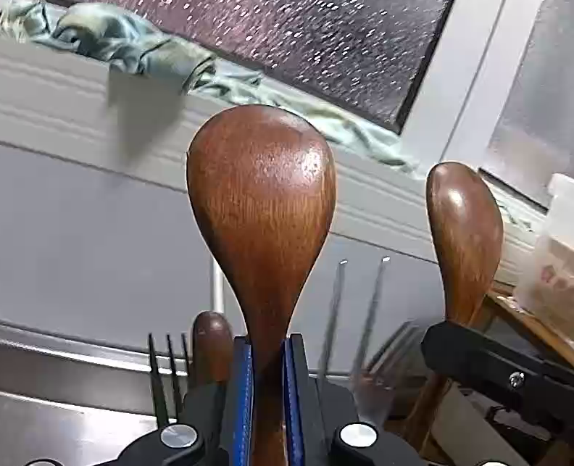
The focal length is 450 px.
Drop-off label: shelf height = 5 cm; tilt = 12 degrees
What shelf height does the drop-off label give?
The label gives a shelf height of 5 cm.

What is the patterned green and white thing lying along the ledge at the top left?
A piece of cloth.

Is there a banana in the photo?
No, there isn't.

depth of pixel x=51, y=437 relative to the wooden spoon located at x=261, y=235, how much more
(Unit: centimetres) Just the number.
15.0

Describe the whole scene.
Brown wooden utensils with rounded ends stand upright in front of a pale grey surface, alongside some thin dark and metallic ones. Black gripper parts with silver screws show along the bottom and right edges. Behind them is a pale ledge with a patterned cloth on it, below a frosted window pane.

